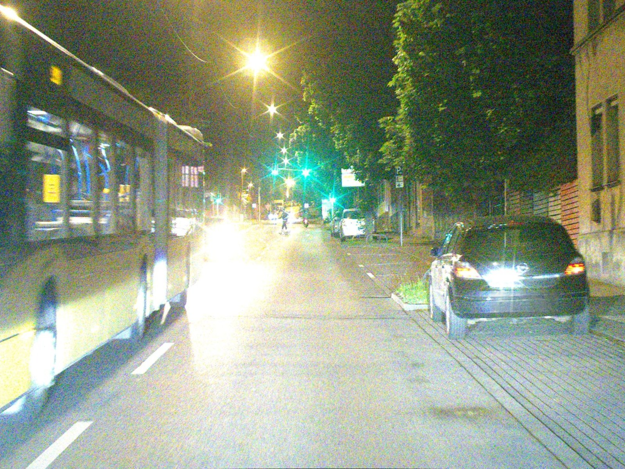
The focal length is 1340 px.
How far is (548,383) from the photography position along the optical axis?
12.3 m

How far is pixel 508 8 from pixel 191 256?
666cm

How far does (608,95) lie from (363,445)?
1821cm

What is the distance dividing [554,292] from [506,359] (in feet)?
5.40

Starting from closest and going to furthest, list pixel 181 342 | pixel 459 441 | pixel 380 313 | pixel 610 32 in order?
pixel 459 441 → pixel 181 342 → pixel 380 313 → pixel 610 32

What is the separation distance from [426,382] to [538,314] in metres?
3.45

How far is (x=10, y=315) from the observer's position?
829 cm

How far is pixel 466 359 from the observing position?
14.4m

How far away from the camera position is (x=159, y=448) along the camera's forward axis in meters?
8.77

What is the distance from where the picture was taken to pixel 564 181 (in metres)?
30.4

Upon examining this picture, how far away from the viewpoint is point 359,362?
14.0 meters

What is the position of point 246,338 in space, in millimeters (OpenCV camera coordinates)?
(-831, 1294, 16835)

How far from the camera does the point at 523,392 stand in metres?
11.7

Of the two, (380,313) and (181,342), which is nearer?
(181,342)

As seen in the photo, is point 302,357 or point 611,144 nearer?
point 302,357

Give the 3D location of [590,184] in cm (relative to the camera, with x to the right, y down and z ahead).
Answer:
(580, -103, 2782)

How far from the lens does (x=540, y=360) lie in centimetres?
1396

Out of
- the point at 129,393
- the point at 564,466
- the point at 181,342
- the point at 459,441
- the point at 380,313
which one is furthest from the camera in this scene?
the point at 380,313

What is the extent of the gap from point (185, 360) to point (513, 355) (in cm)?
356

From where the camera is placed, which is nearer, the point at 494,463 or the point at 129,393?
the point at 494,463

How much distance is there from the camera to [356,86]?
55.8 metres

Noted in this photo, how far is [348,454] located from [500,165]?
1451 centimetres

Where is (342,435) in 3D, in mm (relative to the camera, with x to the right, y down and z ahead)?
(215, 1408, 9449)
